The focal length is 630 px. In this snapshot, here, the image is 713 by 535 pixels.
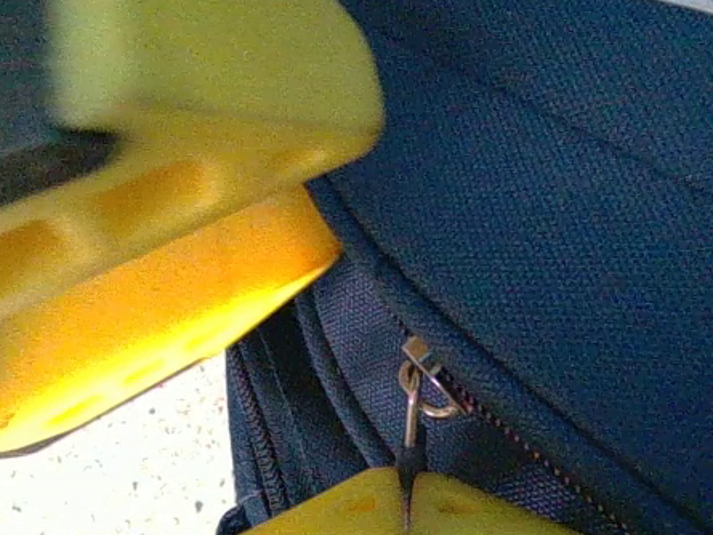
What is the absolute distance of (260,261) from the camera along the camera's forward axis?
0.337ft

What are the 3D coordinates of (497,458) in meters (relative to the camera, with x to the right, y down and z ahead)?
(0.024, 0.032, 0.103)

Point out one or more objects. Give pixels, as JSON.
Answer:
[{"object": "metal zipper slider", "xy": [423, 377]}]

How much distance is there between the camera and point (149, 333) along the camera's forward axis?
0.315ft

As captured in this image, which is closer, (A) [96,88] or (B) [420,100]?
(A) [96,88]

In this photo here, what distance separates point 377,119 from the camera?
67 millimetres

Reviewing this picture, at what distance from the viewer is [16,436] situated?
0.094m

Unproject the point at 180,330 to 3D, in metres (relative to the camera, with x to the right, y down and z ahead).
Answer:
(-0.027, 0.010, 0.097)

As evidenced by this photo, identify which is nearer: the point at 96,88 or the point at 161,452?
the point at 96,88

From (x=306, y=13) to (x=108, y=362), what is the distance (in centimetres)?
6.0

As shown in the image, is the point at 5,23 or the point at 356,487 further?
the point at 356,487

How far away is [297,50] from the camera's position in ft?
0.192

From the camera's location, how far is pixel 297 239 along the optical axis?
0.347 ft

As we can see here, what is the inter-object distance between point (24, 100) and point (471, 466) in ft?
0.292

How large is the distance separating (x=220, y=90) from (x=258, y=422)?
0.087 metres

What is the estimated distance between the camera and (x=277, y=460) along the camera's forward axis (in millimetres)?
122

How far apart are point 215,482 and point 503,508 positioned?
15.9 centimetres

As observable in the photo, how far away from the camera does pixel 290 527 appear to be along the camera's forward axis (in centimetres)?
7.4
